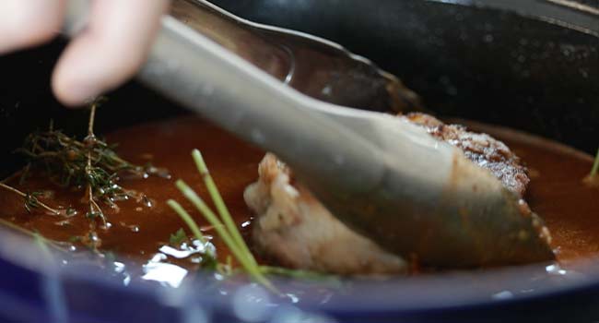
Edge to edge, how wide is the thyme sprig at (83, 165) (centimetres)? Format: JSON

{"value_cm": 3.6}

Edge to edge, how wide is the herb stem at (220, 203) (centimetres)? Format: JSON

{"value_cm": 0.3}

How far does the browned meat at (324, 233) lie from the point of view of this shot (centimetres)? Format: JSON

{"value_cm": 44.0}

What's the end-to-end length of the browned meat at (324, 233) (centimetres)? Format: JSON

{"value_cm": 9.0}

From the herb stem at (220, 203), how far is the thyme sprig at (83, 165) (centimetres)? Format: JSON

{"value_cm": 11.8}

